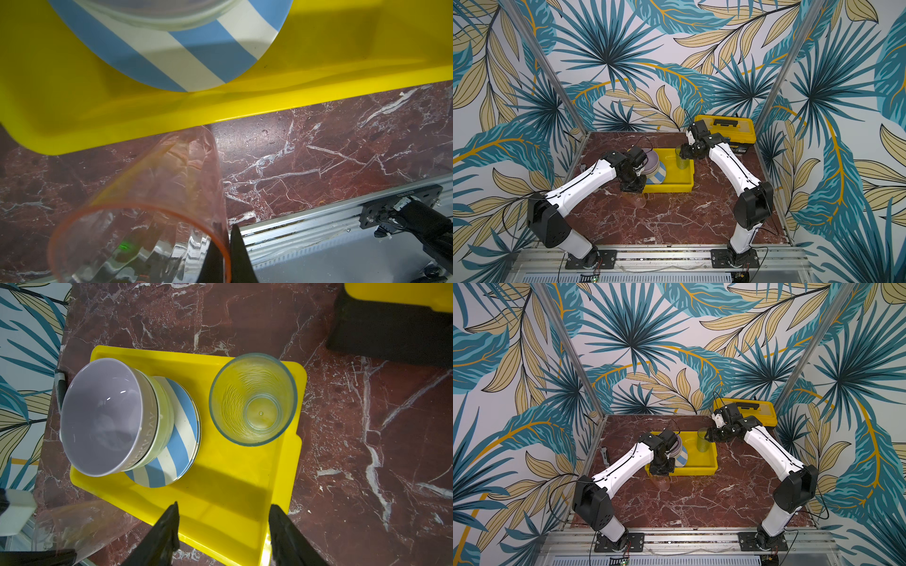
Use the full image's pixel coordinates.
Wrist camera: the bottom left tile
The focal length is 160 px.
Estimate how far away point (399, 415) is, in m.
0.229
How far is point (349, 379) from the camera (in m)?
0.250
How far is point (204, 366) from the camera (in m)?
0.220
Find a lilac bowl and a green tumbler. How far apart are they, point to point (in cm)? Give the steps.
Lilac bowl: pixel (103, 415), depth ≈ 27.4 cm
Green tumbler: pixel (254, 399), depth ≈ 28.5 cm
Gap across the image ≈ 26.3 cm
Depth gap = 28.5 - 27.4 = 1.1 cm
Straight-line distance = √(gap across the image² + depth gap²) = √(26.3² + 1.1²) = 26.3 cm
